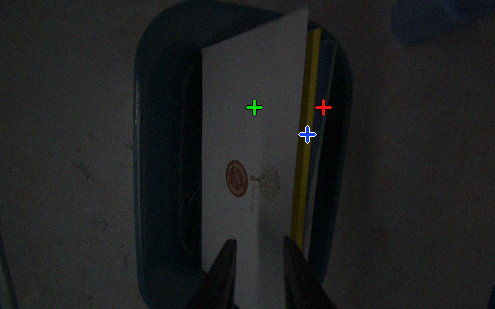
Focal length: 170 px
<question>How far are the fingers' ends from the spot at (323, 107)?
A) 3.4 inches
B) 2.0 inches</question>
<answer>A) 3.4 inches</answer>
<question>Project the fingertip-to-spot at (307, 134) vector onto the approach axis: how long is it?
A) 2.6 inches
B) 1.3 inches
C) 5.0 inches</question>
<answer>B) 1.3 inches</answer>
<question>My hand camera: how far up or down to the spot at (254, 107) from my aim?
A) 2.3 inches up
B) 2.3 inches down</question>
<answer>A) 2.3 inches up</answer>
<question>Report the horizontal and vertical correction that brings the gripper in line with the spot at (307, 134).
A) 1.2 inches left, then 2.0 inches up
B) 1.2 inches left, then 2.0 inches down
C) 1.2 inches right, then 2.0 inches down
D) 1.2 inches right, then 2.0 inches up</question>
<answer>D) 1.2 inches right, then 2.0 inches up</answer>
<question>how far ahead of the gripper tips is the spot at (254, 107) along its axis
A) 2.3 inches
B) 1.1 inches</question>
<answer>A) 2.3 inches</answer>
